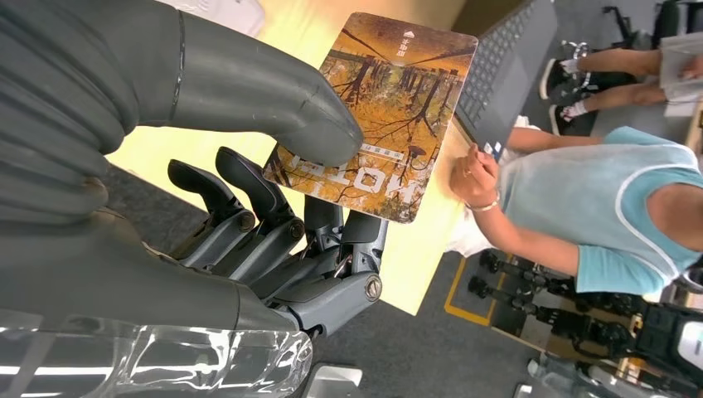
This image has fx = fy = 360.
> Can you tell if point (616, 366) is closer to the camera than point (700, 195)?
No.
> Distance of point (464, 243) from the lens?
Around 1.089 m.
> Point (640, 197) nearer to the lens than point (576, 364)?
Yes.
